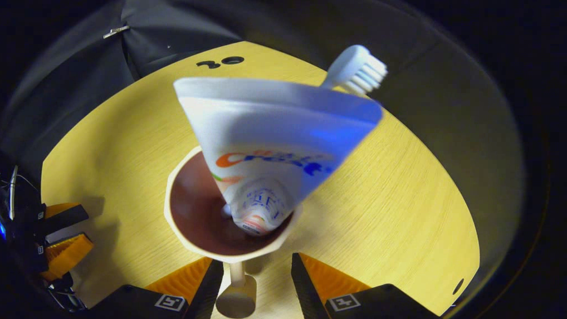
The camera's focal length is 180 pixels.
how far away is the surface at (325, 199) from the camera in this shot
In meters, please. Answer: 0.196m.
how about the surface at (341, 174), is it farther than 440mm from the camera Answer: No.
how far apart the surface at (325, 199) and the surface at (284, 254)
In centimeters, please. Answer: 8.2cm.
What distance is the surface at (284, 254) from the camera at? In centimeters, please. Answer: 15.8cm.
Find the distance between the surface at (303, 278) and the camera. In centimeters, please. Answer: 8.5cm.
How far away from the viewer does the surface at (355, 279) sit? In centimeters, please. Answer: 7.6cm.
